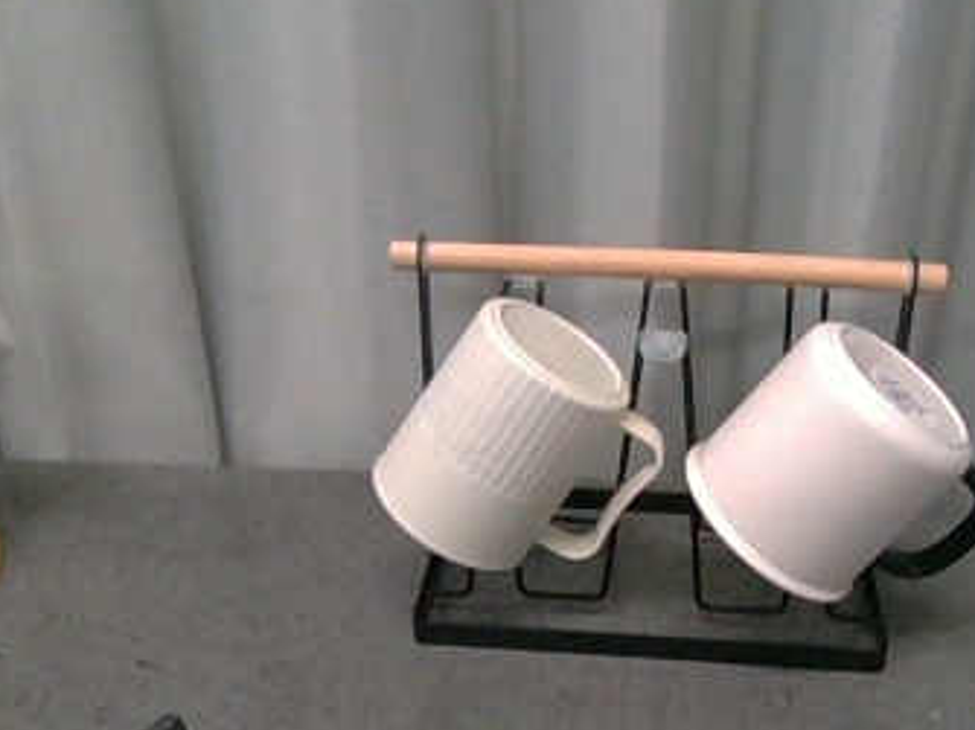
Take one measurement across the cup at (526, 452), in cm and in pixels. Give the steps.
Real size ~ 11.4 cm
Edges: (451, 561), (598, 348)
Apparent size = sqrt((598 - 451)**2 + (561 - 348)**2) = 259 px
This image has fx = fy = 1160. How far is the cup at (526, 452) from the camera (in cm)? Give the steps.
Depth = focal length * real size / apparent size = 1160 * 11.4 / 259 = 51.1 cm
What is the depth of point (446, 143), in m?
0.602
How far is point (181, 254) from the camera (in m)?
0.638
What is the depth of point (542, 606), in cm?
57.5
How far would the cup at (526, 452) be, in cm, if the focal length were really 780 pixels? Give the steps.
Depth = focal length * real size / apparent size = 780 * 11.4 / 259 = 34.3 cm
